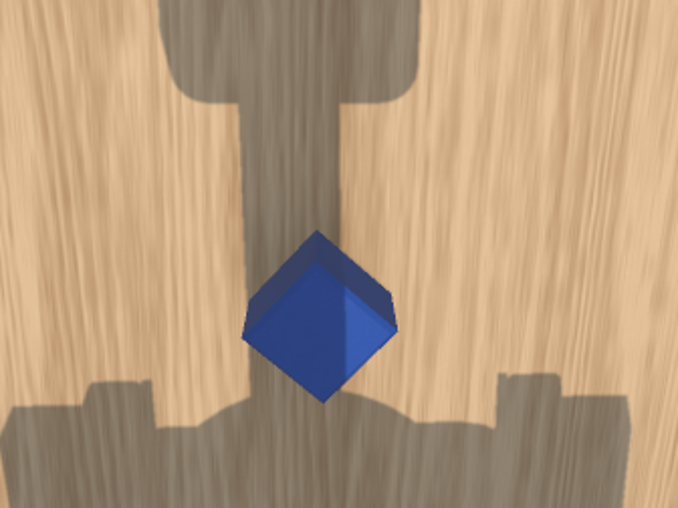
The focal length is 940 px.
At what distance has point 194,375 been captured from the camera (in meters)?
0.188

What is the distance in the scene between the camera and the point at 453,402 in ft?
0.626

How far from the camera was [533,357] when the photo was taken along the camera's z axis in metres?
0.188

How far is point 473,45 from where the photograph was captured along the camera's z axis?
0.547 feet

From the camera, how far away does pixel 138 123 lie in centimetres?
17.1

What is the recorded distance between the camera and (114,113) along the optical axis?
170mm

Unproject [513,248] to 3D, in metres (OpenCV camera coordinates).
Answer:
(0.033, -0.001, 0.180)

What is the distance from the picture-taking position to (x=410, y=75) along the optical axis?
0.168 m

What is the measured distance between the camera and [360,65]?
0.550 feet
